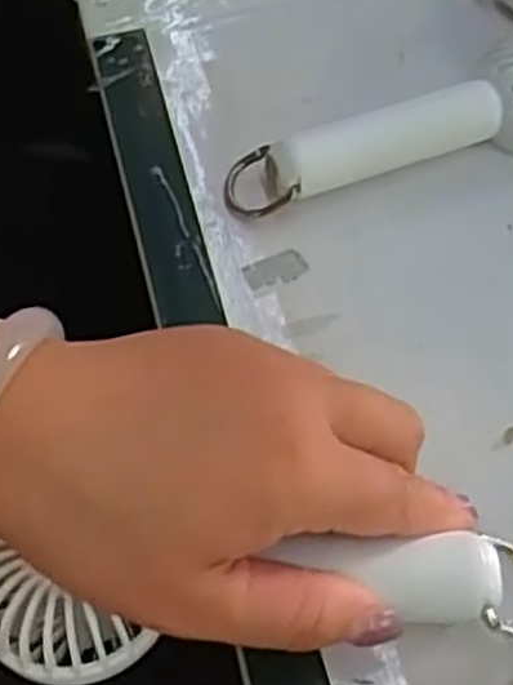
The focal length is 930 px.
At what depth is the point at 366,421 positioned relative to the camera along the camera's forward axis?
0.261 m

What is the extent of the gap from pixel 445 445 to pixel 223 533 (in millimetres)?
108

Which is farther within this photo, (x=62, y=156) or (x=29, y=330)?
(x=62, y=156)

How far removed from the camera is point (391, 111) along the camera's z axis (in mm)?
360

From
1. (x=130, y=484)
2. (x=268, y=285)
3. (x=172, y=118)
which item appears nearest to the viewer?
(x=130, y=484)

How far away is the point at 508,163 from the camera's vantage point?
14.61 inches

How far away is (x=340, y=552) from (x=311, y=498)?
0.035m

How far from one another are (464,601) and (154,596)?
0.090 metres

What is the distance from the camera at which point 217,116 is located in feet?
1.261

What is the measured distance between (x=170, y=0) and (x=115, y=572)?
0.935ft

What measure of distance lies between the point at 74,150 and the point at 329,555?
435 millimetres

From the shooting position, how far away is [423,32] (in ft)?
1.361

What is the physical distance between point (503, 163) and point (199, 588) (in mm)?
221

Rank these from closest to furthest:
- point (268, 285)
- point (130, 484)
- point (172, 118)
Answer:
point (130, 484)
point (268, 285)
point (172, 118)

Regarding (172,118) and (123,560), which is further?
(172,118)

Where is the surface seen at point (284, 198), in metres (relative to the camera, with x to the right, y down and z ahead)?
(0.011, -0.055, 0.352)

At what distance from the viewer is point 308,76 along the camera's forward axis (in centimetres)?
39.2

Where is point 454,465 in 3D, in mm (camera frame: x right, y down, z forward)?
(65, 40, 311)

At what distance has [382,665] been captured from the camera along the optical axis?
0.916 ft

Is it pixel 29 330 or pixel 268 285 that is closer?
pixel 29 330

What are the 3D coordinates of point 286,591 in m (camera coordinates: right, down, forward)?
(0.008, 0.063, 0.246)

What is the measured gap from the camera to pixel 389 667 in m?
0.279

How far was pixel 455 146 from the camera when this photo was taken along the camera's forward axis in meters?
0.370
